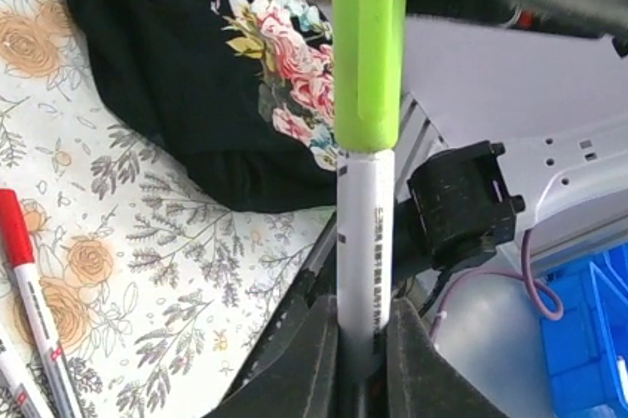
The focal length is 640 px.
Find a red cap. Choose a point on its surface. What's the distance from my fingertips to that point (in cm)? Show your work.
Where the fingertips would meet: pixel (362, 309), depth ~ 14.9 cm
Red cap: pixel (11, 218), depth ~ 32.2 cm
Ahead = object depth - fingertip depth = 32.2 - 14.9 = 17.3 cm
Right of the fingertips ~ -18.2 cm
Down from the fingertips ~ -2.3 cm
Distance = sqrt(ahead**2 + right**2 + down**2) = sqrt(17.3**2 + (-18.2)**2 + (-2.3)**2) = 25.2 cm
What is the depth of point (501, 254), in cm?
81.9
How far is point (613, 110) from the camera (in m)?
0.780
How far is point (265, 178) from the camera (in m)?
0.465
